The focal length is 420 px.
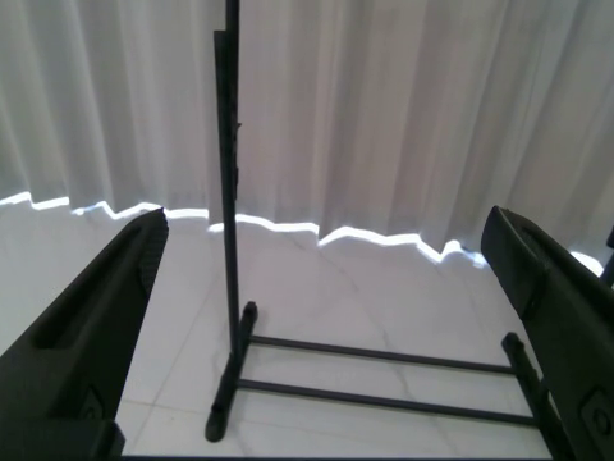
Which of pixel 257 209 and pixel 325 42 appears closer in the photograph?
pixel 325 42

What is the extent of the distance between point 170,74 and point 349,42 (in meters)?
0.576

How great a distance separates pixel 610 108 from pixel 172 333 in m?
1.414

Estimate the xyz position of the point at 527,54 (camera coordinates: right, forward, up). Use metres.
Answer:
(0.626, 1.182, 0.499)

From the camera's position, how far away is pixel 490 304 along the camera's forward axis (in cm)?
127.7

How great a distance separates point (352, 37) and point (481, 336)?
933 mm

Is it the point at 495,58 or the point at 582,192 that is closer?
the point at 495,58

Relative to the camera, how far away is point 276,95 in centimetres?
132.6

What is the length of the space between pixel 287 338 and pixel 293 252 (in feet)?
1.274

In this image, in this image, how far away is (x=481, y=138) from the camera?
131.1 centimetres

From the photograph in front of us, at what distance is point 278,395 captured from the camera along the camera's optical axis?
36.60 inches

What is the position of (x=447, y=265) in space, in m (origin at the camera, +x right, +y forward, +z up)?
(0.481, 1.429, -0.122)

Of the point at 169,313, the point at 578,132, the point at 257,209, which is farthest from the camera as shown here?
the point at 257,209

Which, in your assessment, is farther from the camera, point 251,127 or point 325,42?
point 251,127

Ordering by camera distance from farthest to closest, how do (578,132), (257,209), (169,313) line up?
(257,209), (578,132), (169,313)

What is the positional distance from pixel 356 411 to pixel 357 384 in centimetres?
7.7

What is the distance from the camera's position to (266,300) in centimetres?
121.3

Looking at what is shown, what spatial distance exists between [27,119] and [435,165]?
4.698 ft

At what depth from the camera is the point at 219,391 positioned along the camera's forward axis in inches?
35.02

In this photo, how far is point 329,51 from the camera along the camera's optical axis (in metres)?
1.244

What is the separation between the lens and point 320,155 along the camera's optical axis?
1405 mm

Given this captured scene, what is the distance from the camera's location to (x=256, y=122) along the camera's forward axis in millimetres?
1387

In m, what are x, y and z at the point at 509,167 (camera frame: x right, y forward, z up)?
(0.646, 1.329, 0.201)
